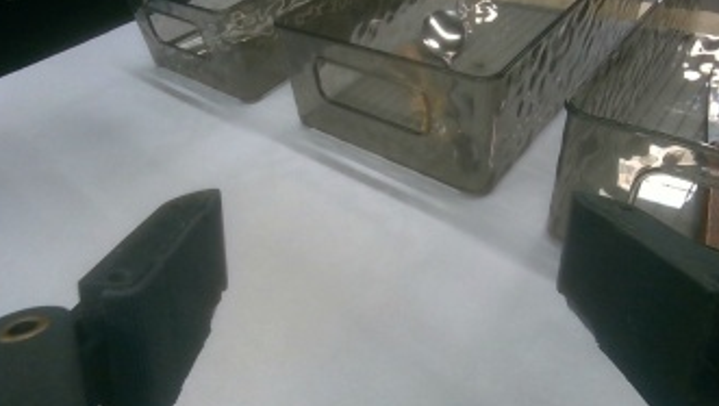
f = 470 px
**Question:** Camera-to-spot at pixel [250, 79] range (millimeters)? Return JSON.
**Answer:** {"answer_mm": 360}

**Question:** For the spot at pixel [411, 37] and the spot at pixel [687, 285], which is farther from the camera? Return JSON.
**Answer:** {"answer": "spot at pixel [411, 37]"}

**Question:** What depth would a depth sensor at the camera report for the spot at pixel [526, 131] (millimeters)? Return JSON.
**Answer:** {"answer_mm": 274}

